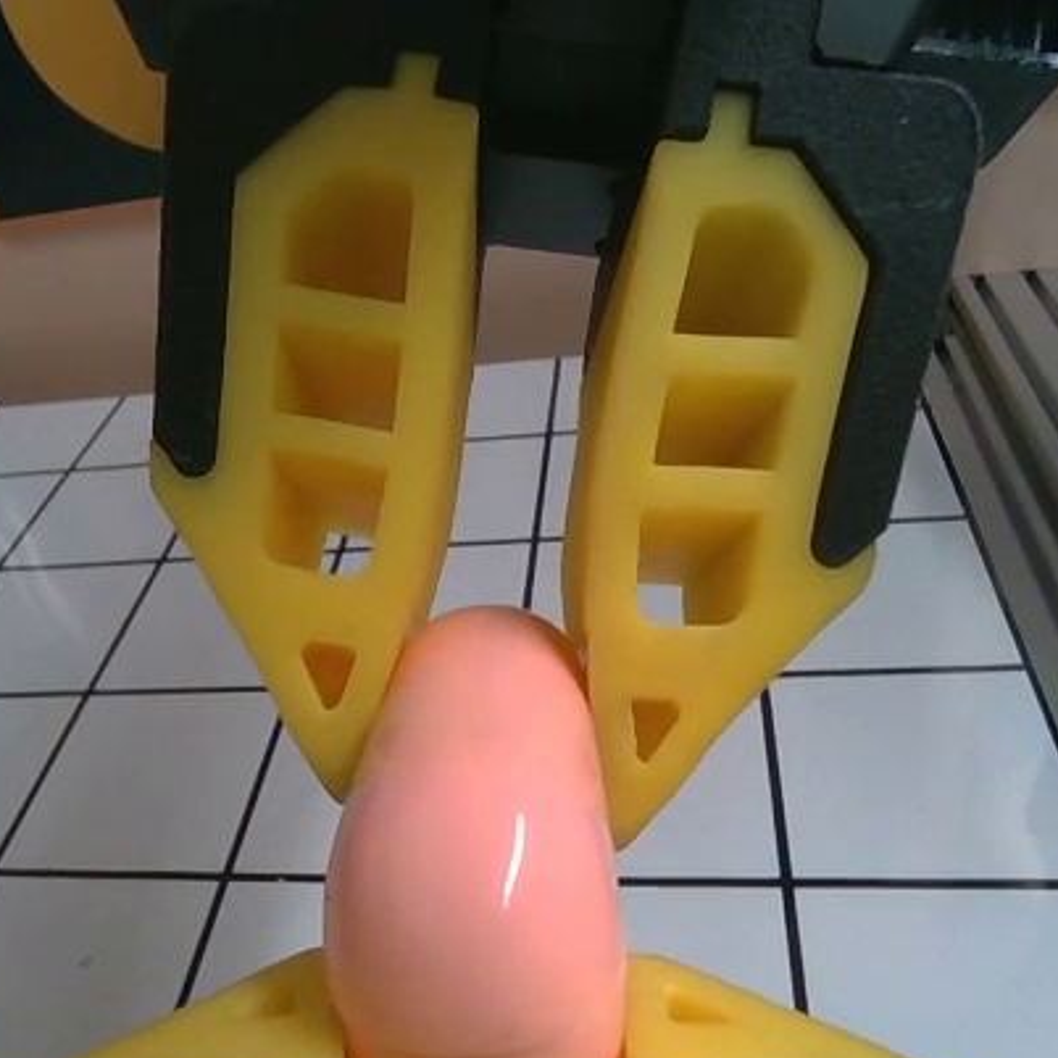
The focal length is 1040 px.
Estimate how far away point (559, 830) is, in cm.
7.1
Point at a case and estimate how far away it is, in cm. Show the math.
Pixel: (475, 867)
Opposite edges: (328, 956), (620, 921)
Span in pixels = sqrt((620 - 328)**2 + (956 - 921)**2) = 294 px
Physical span ~ 2.0 cm
Depth = focal length * physical span / span in pixels = 1040 * 2.0 / 294 = 7.1 cm
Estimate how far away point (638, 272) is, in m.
0.088
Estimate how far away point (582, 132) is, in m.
0.120
